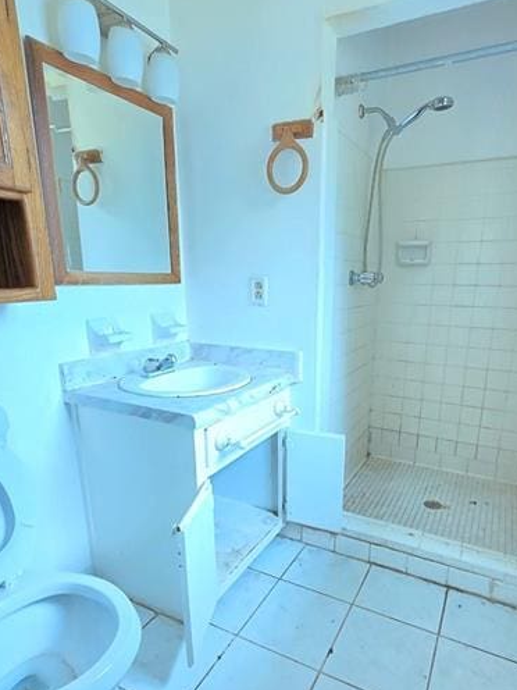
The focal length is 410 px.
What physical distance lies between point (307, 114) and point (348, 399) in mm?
1332

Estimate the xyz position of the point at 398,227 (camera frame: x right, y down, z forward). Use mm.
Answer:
(826, -667, 2384)

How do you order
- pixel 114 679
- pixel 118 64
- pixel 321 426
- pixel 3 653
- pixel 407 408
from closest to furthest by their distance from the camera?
pixel 114 679
pixel 3 653
pixel 118 64
pixel 321 426
pixel 407 408

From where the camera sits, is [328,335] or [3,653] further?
[328,335]

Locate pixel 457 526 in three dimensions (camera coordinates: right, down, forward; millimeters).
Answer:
(949, 862, 1777)

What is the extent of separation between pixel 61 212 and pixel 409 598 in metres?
1.86

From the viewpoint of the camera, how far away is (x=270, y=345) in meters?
1.78

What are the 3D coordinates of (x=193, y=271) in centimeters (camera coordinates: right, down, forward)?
(-27, -31, 191)

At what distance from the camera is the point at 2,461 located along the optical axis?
1.13 m

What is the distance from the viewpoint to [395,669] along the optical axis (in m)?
1.18

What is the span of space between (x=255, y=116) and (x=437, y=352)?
1574 millimetres

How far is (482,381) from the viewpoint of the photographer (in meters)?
2.25

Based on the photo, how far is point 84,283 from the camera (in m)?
1.53

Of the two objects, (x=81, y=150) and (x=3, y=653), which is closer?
(x=3, y=653)

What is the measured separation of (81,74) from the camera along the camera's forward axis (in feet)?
4.95

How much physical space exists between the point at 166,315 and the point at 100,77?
837 millimetres

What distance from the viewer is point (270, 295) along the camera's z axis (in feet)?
5.73

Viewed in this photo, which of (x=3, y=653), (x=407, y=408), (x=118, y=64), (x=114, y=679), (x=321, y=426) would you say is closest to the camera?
(x=114, y=679)

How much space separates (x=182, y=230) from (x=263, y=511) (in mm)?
1307

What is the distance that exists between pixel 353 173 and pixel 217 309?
0.94 meters

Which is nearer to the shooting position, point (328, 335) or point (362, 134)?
point (328, 335)

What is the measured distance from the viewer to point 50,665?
3.64 feet

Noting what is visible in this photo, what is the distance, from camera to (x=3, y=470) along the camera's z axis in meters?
1.12
